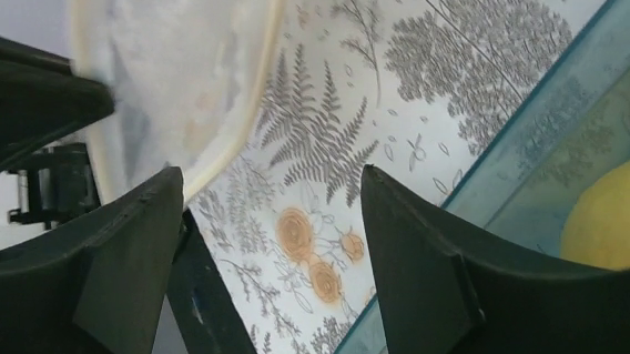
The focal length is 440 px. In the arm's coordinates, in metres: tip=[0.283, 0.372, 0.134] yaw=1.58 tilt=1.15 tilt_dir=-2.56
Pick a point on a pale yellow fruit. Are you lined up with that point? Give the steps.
Pale yellow fruit: pixel (597, 231)
Going straight down, the gripper lands at: (454, 158)
Gap right in the picture ≈ 0.077 m
Gap up in the picture ≈ -0.015 m
Picture right, in the arm's axes = (cos(yaw), sin(yaw)) = (cos(1.58), sin(1.58)) = (-0.009, 1.000)
Picture up, in the arm's axes = (-sin(yaw), cos(yaw)) = (-1.000, -0.009)
Move = gap right × picture right + gap up × picture up = 0.077 × (-0.009, 1.000) + (-0.015) × (-1.000, -0.009) = (0.014, 0.077) m
New position = tip + move = (0.283, 0.372) + (0.014, 0.077) = (0.297, 0.449) m
Length of the move = √(0.014² + 0.077²) = 0.078 m
Lined up (within 0.02 m)? 0.078 ≥ 0.02, so no
